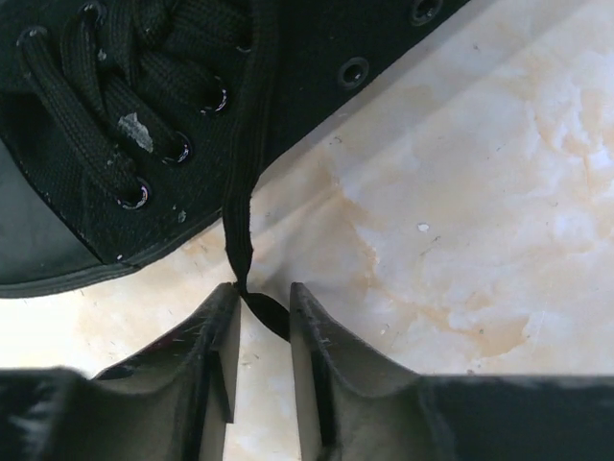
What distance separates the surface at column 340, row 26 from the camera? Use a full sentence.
The distance from the camera to the surface at column 340, row 26 is 9.2 centimeters.
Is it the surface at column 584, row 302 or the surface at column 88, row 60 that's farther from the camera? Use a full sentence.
Between the surface at column 88, row 60 and the surface at column 584, row 302, the one that lies farther from the camera is the surface at column 584, row 302.
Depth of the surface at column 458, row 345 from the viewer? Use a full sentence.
From the lens, the surface at column 458, row 345 is about 15.7 centimeters away.
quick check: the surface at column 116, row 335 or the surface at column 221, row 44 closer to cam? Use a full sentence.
Depth-wise, of the surface at column 116, row 335 and the surface at column 221, row 44, the nearer is the surface at column 221, row 44.
